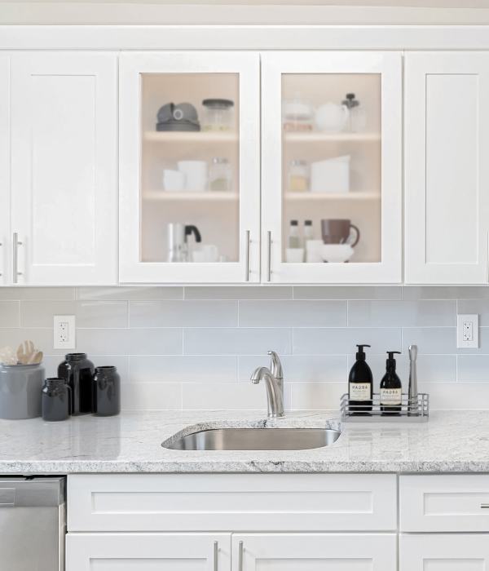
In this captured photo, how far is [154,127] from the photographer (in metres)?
2.14

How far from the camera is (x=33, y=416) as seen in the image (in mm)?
2273

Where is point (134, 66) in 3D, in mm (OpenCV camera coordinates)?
(-355, -703, 2121)

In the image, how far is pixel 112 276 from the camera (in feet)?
6.96

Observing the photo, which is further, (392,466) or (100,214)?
(100,214)

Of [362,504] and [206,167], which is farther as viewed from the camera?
[206,167]

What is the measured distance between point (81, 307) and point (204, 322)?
1.53ft

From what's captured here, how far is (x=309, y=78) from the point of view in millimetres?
2127

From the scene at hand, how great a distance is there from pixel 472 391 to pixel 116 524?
1383 millimetres

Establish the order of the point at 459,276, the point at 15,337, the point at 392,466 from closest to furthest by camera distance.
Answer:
the point at 392,466 < the point at 459,276 < the point at 15,337

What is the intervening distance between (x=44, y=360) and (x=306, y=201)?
45.2 inches

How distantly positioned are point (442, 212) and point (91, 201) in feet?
3.69

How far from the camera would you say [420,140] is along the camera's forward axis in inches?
82.7

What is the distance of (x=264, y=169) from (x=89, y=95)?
610 millimetres

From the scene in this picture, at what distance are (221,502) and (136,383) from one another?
0.80 m

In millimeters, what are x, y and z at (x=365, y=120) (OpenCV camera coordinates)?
(391, -533, 2131)

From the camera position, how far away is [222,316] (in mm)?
2465

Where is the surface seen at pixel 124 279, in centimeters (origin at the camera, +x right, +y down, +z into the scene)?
(-39, -2, 212)

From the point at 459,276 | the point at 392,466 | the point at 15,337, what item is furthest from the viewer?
the point at 15,337

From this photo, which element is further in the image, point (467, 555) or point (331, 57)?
point (331, 57)

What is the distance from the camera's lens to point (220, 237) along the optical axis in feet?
6.99

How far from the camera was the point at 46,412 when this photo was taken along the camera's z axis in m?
2.22

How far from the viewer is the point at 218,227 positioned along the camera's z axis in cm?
213
